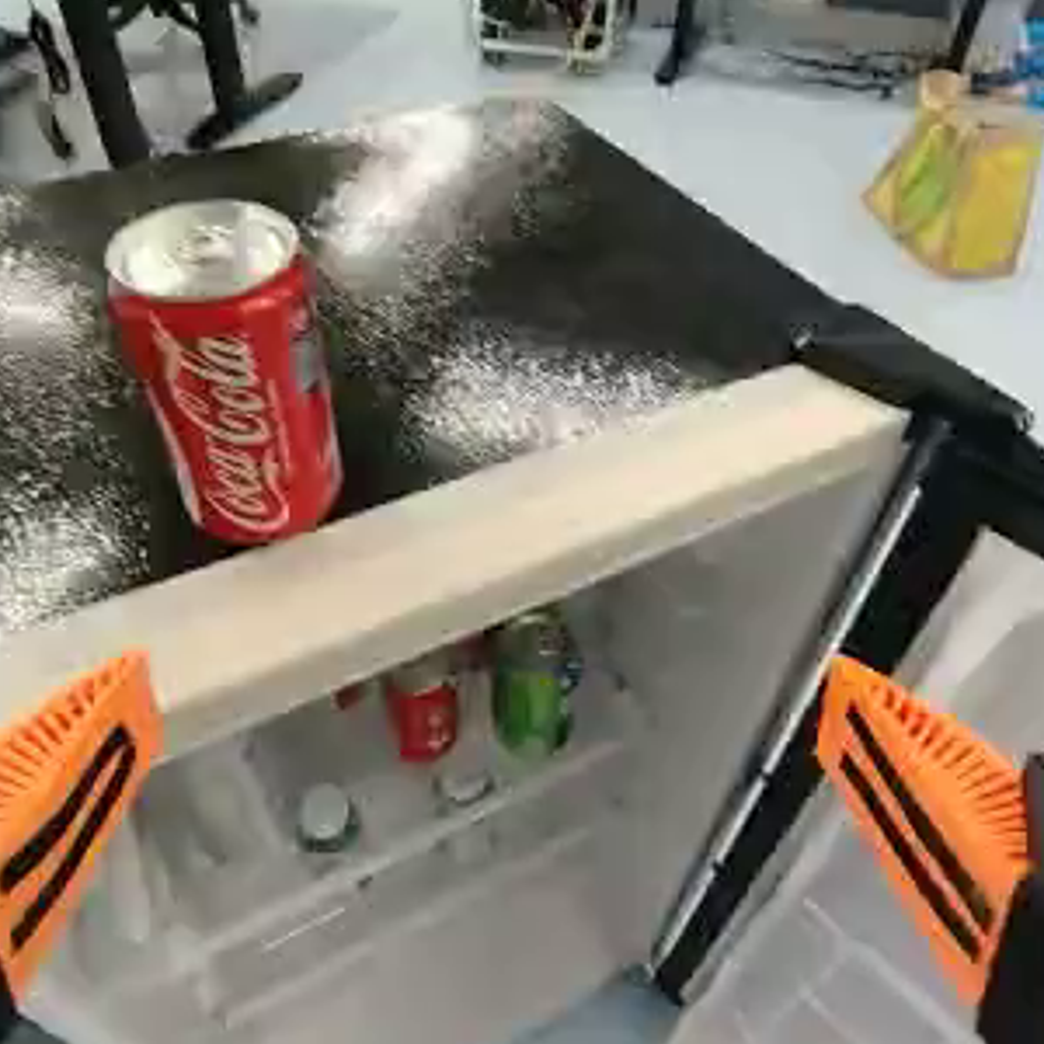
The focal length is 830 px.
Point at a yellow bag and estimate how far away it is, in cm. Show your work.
Location: (955, 193)
Edge pixels: (900, 150), (1029, 212)
Span in pixels = sqrt((1029 - 900)^2 + (212 - 150)^2) = 143 px
Physical span ≈ 36.1 cm
Depth = focal length * physical span / span in pixels = 830 * 36.1 / 143 = 209.5 cm
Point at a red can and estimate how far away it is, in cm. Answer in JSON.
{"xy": [220, 339], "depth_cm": 24.0}
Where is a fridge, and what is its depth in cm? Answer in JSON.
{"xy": [273, 976], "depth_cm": 73.5}
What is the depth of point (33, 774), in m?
0.14
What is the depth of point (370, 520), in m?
0.31
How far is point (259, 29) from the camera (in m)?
3.11
